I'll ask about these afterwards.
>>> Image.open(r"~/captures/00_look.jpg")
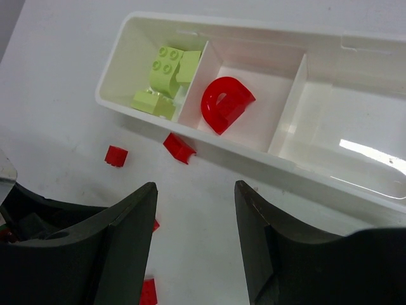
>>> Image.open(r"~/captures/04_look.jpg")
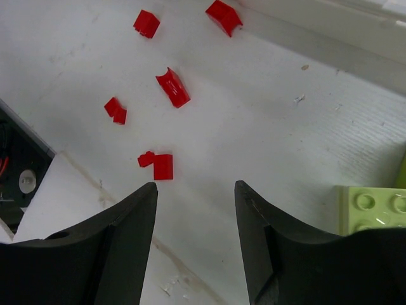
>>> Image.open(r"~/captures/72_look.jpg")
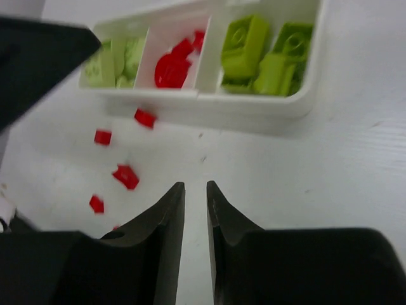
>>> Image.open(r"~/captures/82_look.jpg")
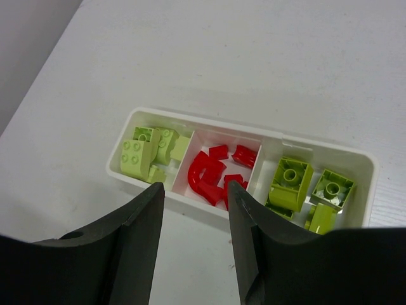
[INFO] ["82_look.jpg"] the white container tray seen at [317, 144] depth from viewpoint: 240 mm.
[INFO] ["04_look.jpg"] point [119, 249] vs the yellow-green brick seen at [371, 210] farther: The yellow-green brick seen at [371, 210].
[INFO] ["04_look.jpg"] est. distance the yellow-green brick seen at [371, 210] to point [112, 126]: 241 mm.
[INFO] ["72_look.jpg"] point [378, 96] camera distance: 190 mm.
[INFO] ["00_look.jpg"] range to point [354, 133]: 198 mm.
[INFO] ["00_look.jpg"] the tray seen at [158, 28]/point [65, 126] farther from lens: Point [65, 126].
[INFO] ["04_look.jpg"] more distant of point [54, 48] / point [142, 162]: Point [54, 48].
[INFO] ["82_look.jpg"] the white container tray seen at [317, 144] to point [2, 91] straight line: 670 mm.
